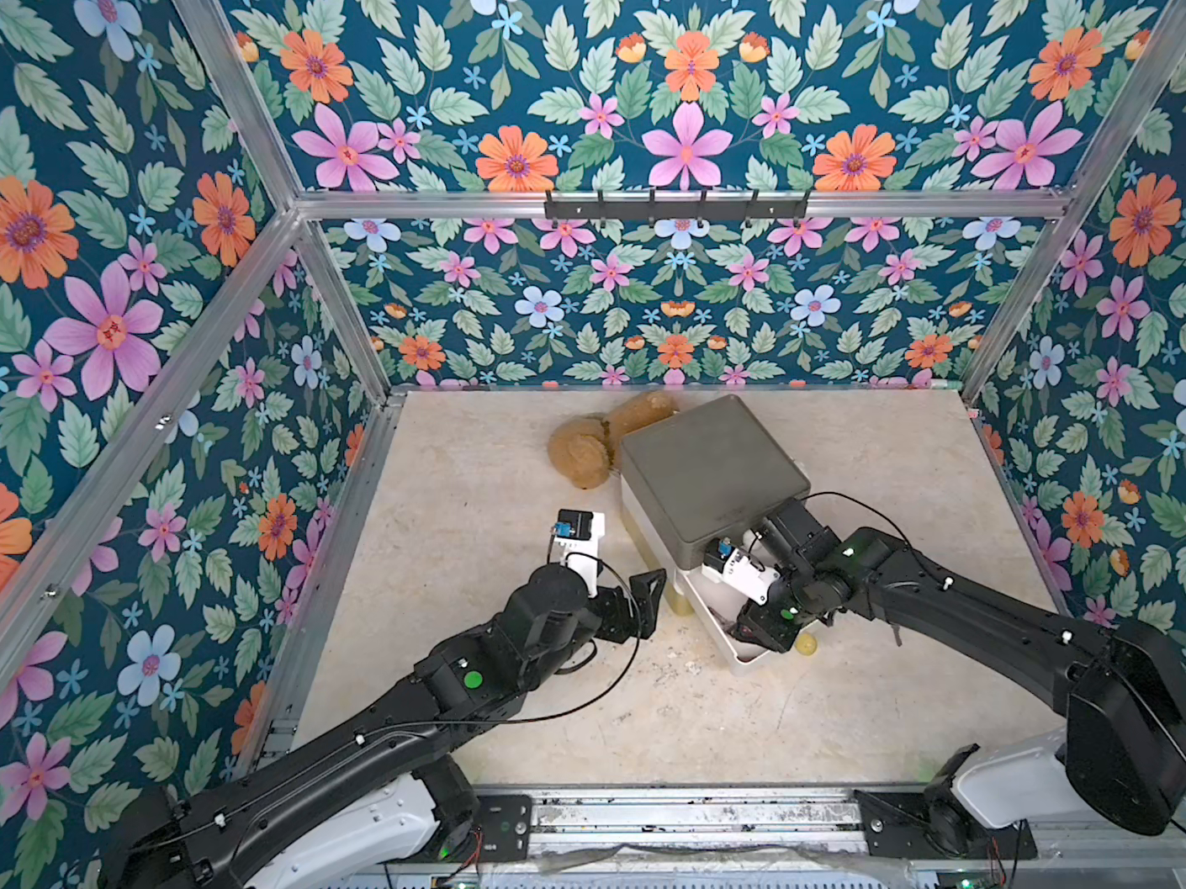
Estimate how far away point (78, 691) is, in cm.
62.4
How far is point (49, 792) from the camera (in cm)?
59.0
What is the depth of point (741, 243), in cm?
103.0
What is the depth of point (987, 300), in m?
1.116
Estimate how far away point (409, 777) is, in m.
0.645
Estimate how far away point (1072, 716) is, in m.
0.437
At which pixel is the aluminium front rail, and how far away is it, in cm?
(615, 853), 73.5 cm
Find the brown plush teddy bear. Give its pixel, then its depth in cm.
(587, 449), 99.3 cm
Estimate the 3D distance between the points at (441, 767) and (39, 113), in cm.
75.7
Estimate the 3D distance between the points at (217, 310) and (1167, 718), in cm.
104.2
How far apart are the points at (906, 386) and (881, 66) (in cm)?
62.3
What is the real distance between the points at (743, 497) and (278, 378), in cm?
73.7
